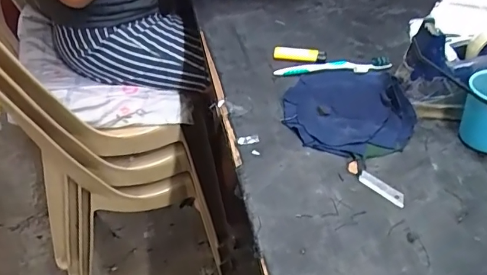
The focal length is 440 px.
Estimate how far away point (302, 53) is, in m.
0.686
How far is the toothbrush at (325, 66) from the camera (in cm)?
66.7
